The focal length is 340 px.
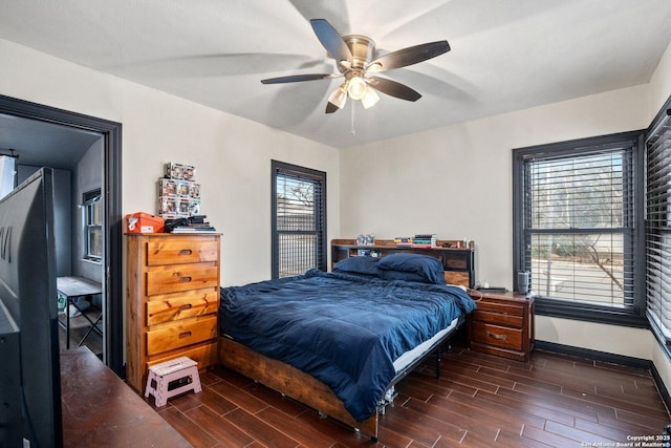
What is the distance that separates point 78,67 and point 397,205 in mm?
3667

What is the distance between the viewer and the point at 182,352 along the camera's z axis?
9.25 ft

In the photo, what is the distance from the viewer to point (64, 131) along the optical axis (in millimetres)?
3953

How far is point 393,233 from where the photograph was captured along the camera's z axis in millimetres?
4688

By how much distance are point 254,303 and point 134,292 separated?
948mm

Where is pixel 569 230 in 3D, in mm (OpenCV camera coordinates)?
(2435, 65, 3482)

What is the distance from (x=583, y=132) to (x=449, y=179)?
1403 millimetres

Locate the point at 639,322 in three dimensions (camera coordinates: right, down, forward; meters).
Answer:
(2.78, 0.90, 3.07)

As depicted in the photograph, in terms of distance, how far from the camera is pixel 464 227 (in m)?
4.07

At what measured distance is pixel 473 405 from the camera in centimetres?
242

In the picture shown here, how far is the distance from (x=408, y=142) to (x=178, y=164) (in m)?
2.88

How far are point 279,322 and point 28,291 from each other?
2102mm

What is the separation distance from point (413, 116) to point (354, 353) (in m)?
2.85

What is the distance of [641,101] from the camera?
308 centimetres

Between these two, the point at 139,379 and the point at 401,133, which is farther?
the point at 401,133

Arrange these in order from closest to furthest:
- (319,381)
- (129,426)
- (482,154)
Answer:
(129,426) → (319,381) → (482,154)

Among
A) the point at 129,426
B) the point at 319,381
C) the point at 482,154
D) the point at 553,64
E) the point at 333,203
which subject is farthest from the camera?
the point at 333,203

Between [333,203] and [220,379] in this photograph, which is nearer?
[220,379]

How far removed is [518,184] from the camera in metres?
3.73

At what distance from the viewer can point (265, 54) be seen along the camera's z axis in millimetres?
2543

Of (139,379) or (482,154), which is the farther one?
(482,154)

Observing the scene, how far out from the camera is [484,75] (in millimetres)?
2871

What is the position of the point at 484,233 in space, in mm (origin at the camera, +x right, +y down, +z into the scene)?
(1755, 111, 3936)
